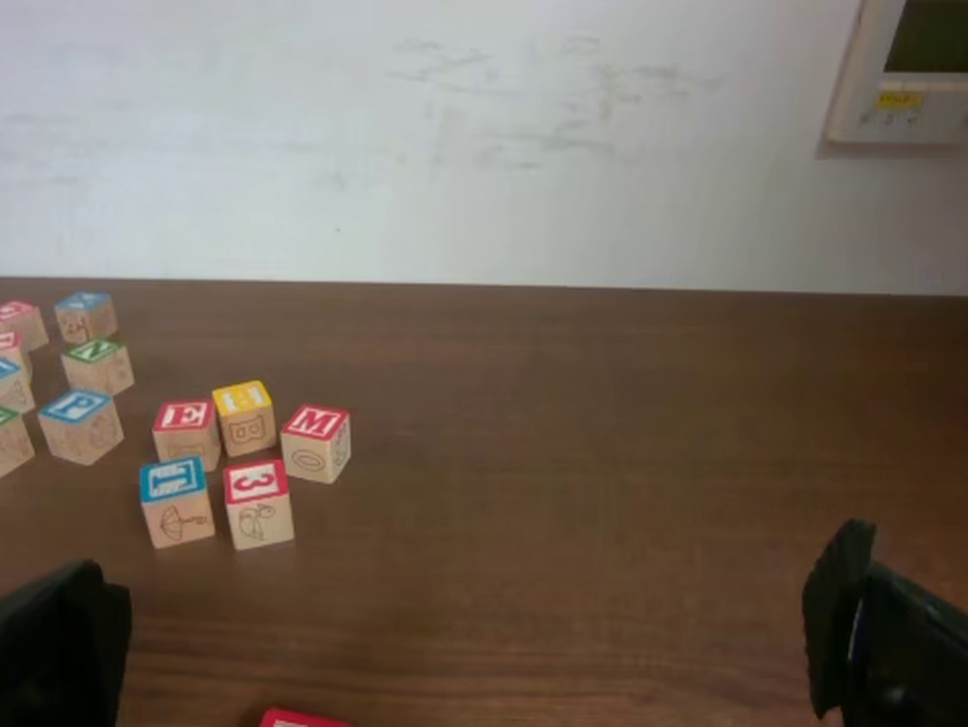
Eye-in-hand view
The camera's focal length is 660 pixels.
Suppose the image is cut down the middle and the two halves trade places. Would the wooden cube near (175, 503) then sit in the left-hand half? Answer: No
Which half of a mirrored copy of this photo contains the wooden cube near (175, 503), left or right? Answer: Right
